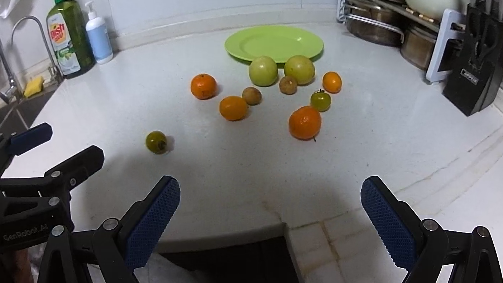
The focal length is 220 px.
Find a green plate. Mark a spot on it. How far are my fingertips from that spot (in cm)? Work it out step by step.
Where the fingertips would meet: pixel (272, 171), depth ~ 12.9 cm
Green plate: pixel (278, 42), depth ~ 51.2 cm
Ahead = object depth - fingertip depth = 51.2 - 12.9 = 38.3 cm
Right of the fingertips ~ 1.7 cm
Down from the fingertips ~ -20.1 cm
Distance = sqrt(ahead**2 + right**2 + down**2) = sqrt(38.3**2 + 1.7**2 + (-20.1)**2) = 43.3 cm
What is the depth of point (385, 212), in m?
0.079
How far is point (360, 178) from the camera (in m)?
0.225
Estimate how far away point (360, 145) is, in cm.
26.3
